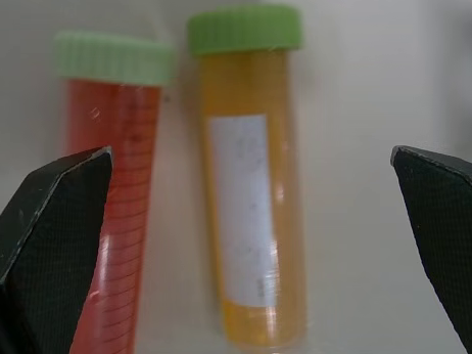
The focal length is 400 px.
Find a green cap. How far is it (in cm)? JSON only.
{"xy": [245, 30], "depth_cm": 11.5}
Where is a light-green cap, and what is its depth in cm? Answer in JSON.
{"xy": [114, 59], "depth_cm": 11.4}
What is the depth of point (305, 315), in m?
0.14
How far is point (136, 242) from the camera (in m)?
0.13
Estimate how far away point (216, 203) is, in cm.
12.9
